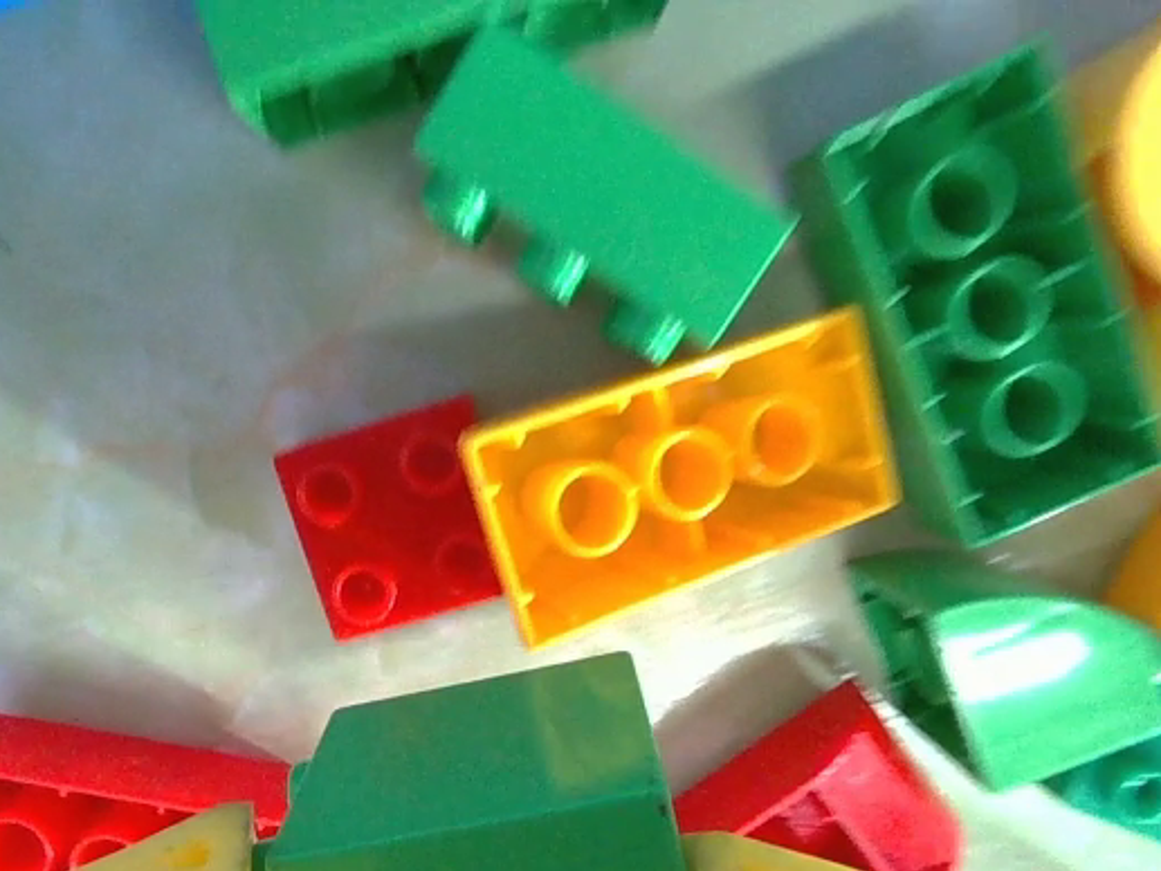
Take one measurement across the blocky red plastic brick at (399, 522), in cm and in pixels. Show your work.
True size ≈ 3.1 cm
Opposite edges: (370, 425), (428, 617)
Size in pixels = √((428 - 370)² + (617 - 425)²) = 201 px
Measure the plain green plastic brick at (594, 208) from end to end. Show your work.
True size ≈ 4.7 cm
Opposite edges: (437, 101), (738, 306)
Size in pixels = √((738 - 437)² + (306 - 101)²) = 364 px
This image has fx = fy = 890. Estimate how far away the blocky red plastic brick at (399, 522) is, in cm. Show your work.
Depth = focal length × true size / size in pixels = 890 × 3.1 / 201 = 13.7 cm
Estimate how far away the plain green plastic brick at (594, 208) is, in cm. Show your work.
Depth = focal length × true size / size in pixels = 890 × 4.7 / 364 = 11.5 cm
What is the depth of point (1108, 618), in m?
0.126
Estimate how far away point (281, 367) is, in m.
0.150
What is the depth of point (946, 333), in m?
0.127
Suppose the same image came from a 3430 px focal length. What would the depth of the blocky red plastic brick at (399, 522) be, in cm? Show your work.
Depth = focal length × true size / size in pixels = 3430 × 3.1 / 201 = 52.9 cm
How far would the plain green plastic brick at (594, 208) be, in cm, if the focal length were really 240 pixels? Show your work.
Depth = focal length × true size / size in pixels = 240 × 4.7 / 364 = 3.1 cm
